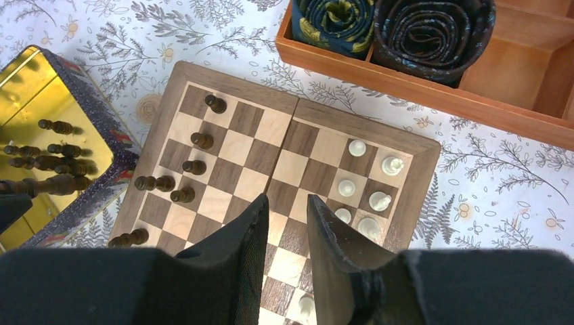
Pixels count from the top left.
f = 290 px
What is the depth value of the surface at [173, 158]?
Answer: 0.307 meters
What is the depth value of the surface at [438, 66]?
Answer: 0.247 meters
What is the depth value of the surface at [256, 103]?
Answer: 0.298 meters
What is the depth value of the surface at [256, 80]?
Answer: 0.326 meters
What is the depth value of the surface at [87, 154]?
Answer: 0.348 meters
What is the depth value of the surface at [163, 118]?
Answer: 0.313 meters
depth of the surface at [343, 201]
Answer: 0.279 meters
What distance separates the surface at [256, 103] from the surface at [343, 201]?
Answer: 0.131 meters
